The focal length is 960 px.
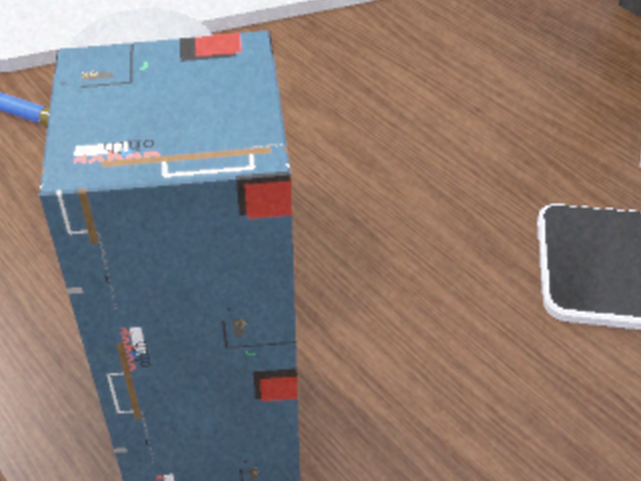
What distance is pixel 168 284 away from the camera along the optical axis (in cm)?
31.1

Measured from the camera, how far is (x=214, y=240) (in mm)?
297

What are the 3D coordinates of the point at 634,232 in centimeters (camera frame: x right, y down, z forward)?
(15.9, -0.6, 51.6)

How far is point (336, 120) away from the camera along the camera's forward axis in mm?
581

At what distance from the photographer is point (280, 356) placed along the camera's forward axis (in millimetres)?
349

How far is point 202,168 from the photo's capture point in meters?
0.279

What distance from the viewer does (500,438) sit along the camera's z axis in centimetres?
45.0

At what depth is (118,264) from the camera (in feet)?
0.984

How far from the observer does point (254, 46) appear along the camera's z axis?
31.5 cm
